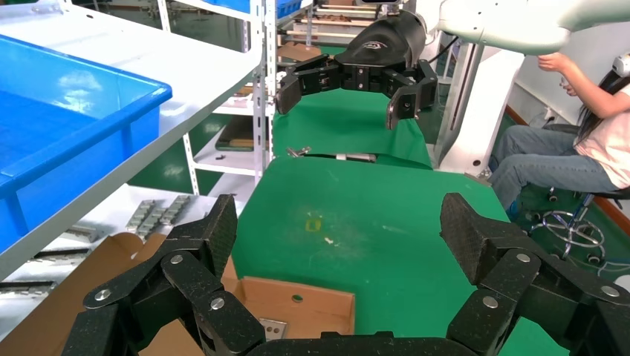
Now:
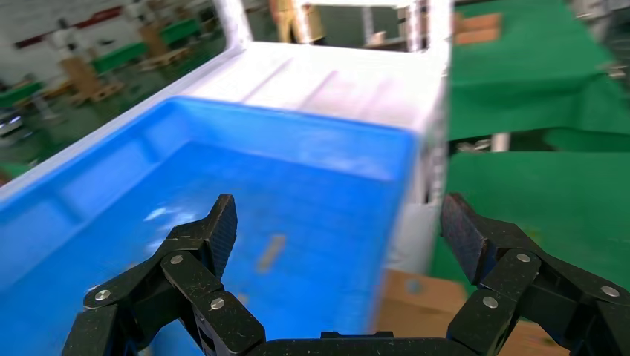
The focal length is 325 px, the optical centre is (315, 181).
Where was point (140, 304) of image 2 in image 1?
on the gripper
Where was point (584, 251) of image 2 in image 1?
[355, 233]
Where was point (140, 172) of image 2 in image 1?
out of view
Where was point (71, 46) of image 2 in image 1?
out of view
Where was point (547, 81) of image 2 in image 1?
[372, 113]
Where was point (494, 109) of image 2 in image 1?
[332, 131]
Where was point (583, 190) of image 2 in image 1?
[367, 190]
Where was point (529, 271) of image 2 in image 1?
on the gripper
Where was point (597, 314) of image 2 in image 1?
on the gripper
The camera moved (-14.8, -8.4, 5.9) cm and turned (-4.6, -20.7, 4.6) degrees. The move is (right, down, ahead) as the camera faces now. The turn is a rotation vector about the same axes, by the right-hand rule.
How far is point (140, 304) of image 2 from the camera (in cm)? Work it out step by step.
Same point in image 1: it moves with the camera, so can't triangulate
Depth ≈ 9.3 cm
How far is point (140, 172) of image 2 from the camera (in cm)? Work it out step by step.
Same point in image 1: out of view, so can't triangulate
Depth ≈ 43.7 cm
